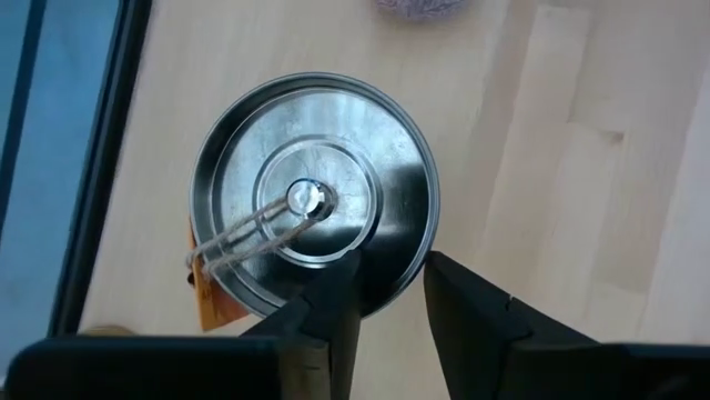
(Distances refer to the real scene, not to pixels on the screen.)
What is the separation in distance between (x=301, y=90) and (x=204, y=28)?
1.022ft

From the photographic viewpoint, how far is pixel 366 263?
3.96 inches

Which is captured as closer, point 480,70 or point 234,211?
point 234,211

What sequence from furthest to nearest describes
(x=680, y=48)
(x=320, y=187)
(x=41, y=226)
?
1. (x=41, y=226)
2. (x=680, y=48)
3. (x=320, y=187)

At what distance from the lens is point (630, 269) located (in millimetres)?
299

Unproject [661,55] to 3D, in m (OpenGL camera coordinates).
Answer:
(0.248, 0.121, -0.291)

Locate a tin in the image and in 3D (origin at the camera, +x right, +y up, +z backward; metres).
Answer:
(314, 209), at (-0.012, -0.002, -0.097)

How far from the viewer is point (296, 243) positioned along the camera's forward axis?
10.2cm

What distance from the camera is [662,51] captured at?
0.953ft

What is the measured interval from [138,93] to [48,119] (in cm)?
150.9

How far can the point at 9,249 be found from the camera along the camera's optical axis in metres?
1.506

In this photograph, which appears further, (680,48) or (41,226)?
(41,226)

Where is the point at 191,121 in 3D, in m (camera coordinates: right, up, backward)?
(-0.166, 0.081, -0.355)

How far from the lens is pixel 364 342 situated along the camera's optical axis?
33.7 centimetres

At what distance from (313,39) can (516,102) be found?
192 millimetres

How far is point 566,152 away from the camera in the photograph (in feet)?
0.997

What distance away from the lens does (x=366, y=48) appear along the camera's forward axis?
1.074 feet

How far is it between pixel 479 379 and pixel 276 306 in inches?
2.35
